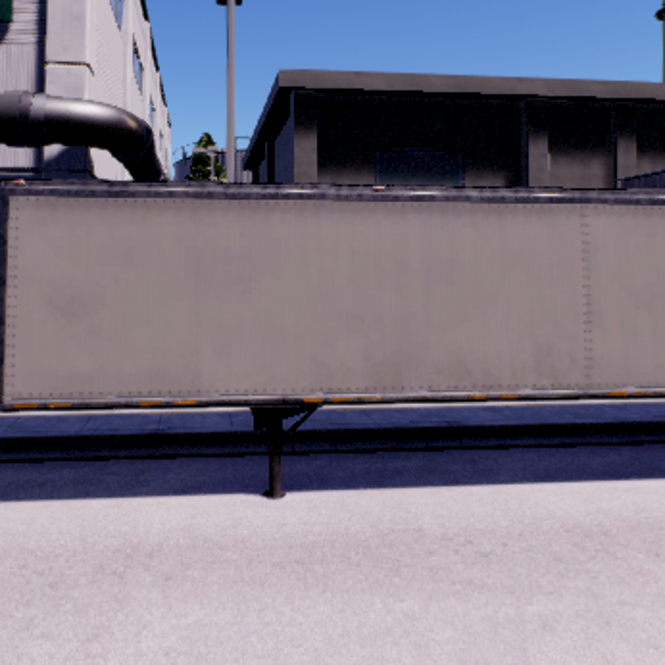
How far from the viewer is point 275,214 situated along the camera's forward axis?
7.78m

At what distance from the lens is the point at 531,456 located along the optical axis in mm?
10585

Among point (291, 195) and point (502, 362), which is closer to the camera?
point (291, 195)

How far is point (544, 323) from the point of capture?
873 cm

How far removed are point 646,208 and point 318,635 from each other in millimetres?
6993

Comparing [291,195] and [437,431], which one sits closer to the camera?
[291,195]

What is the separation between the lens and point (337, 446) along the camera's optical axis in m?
10.5

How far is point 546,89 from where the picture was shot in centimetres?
2562

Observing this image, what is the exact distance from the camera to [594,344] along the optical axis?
891 cm

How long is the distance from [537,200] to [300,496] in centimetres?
504

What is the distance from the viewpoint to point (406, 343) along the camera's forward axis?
27.4 feet

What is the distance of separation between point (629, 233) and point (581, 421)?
403 cm

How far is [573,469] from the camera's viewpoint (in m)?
9.99

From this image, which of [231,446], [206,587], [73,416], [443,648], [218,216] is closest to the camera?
[443,648]

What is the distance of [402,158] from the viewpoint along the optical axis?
25.8m

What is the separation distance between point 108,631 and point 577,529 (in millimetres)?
5233

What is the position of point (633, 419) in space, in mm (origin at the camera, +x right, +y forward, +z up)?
(5218, 11961, -1402)

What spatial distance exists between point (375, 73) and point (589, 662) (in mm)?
22693

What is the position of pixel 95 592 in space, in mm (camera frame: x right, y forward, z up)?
(-2201, 5877, -2328)

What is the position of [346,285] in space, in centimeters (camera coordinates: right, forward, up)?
(16, 808, 66)

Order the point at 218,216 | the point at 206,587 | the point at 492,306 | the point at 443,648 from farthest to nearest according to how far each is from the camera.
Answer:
the point at 492,306 → the point at 218,216 → the point at 206,587 → the point at 443,648

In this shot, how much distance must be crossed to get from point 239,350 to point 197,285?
39.0 inches

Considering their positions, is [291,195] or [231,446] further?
[231,446]
